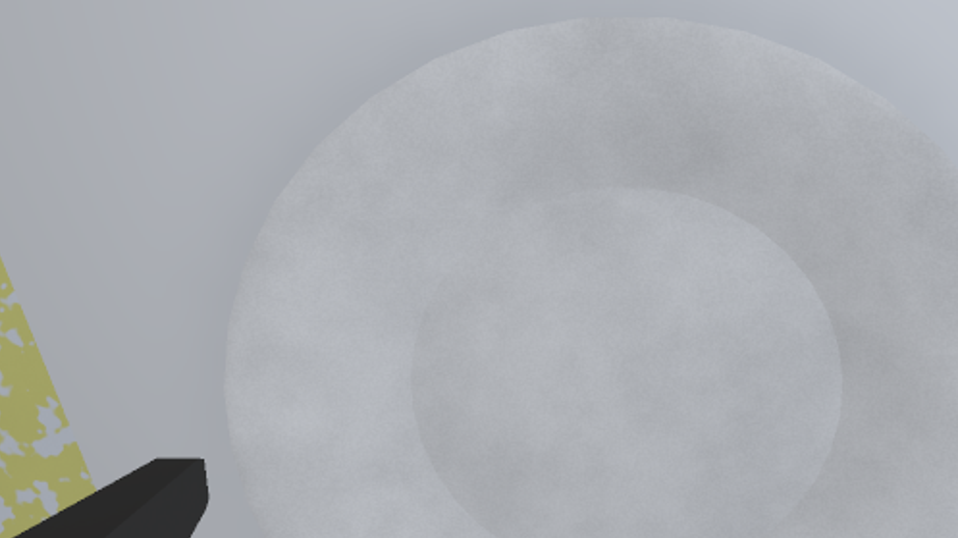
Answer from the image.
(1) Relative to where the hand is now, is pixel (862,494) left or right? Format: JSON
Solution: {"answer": "right"}
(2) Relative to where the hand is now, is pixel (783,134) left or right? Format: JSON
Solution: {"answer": "right"}
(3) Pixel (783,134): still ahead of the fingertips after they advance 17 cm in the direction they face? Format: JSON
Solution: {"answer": false}
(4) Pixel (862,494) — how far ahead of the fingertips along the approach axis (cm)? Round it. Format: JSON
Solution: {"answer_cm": 12}
